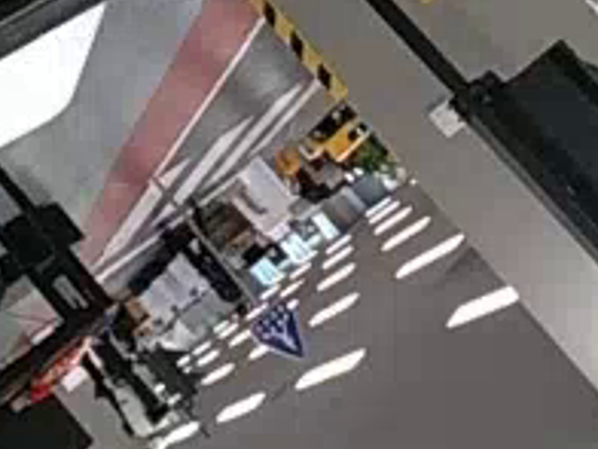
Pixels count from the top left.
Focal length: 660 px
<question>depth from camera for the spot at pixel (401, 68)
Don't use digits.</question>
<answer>Two hundred sixty-seven centimetres</answer>
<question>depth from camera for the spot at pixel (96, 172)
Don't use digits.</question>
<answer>Four hundred sixteen centimetres</answer>
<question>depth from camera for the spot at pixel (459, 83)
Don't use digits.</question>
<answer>One hundred seventy-five centimetres</answer>
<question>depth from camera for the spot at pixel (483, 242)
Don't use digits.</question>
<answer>Two hundred eighty-nine centimetres</answer>
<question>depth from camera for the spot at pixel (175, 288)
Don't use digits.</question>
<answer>Nine hundred thirty-one centimetres</answer>
